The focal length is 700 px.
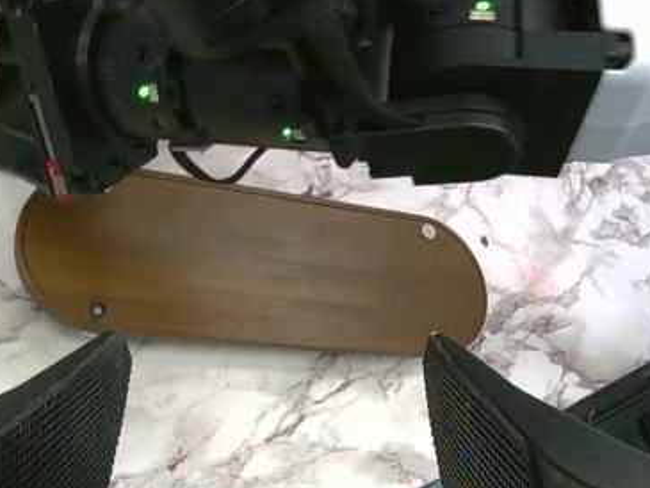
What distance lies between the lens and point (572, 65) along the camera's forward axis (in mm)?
211

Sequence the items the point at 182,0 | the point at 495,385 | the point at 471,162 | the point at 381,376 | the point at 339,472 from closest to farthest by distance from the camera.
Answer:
the point at 495,385 < the point at 182,0 < the point at 471,162 < the point at 339,472 < the point at 381,376

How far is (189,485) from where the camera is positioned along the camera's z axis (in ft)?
1.263

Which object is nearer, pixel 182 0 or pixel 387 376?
pixel 182 0

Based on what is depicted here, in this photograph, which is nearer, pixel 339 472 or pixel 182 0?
pixel 182 0

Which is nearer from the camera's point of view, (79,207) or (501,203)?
(79,207)

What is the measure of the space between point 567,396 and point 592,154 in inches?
13.24

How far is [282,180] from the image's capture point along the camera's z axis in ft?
1.599

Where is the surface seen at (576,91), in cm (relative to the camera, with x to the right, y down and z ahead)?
(7.7, -4.7, 21.8)

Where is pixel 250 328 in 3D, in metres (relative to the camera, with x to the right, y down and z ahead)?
(-0.044, 0.050, 0.407)

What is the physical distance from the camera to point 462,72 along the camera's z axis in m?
0.217

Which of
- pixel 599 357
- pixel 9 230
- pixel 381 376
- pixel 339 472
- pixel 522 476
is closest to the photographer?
pixel 522 476

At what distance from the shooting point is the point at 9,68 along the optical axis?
1.004ft

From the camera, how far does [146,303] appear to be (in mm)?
385

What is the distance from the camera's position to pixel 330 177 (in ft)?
1.663

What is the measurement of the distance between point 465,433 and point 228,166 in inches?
14.93

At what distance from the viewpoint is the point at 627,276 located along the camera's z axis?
0.611 meters

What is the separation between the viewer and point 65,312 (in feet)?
1.192

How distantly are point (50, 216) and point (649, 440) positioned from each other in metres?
0.470

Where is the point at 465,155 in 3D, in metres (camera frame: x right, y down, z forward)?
(0.046, -0.029, 0.231)

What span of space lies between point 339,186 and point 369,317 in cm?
11.0

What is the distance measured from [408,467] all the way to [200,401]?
14.5 cm

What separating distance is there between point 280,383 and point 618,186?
1.303 feet
